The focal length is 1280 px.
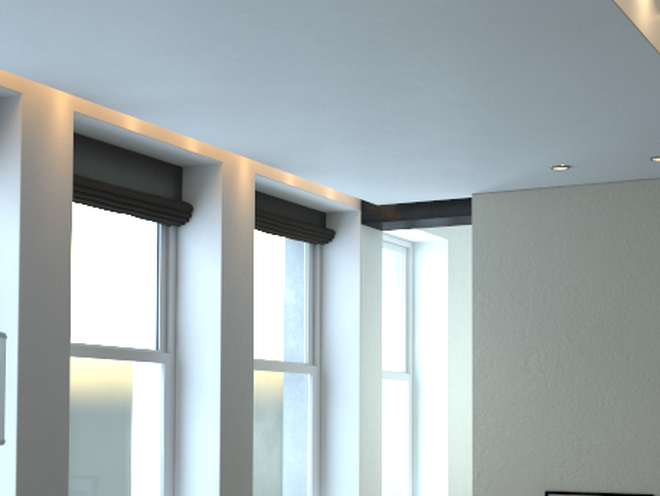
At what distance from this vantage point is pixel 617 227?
8.37m

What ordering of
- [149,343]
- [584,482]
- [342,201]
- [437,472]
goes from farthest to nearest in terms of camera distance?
[437,472] → [342,201] → [584,482] → [149,343]

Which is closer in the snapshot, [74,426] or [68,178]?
[68,178]

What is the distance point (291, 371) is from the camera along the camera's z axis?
9.12 m

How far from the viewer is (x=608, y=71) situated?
19.1 feet

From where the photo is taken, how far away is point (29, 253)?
6128 mm

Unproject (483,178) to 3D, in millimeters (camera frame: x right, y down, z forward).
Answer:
(981, -442, 8298)

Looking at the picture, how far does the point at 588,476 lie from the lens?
8.25 meters

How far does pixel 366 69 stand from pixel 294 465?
409cm

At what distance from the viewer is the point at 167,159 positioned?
303 inches

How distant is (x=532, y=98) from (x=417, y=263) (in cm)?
501

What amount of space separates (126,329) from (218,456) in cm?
94

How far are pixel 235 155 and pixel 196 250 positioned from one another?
64 centimetres

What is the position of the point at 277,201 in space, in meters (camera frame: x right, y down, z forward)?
(-0.37, -0.32, 8.99)

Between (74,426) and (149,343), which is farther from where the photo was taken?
(149,343)

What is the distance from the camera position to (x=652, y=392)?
8135mm

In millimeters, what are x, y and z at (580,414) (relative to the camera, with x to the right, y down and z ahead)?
(1629, 1086, 8328)

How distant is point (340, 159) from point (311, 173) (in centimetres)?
48

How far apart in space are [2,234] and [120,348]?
56.2 inches

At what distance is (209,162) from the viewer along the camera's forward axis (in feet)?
25.5

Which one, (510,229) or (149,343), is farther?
(510,229)

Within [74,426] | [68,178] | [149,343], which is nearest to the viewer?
[68,178]

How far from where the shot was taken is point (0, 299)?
6.09m
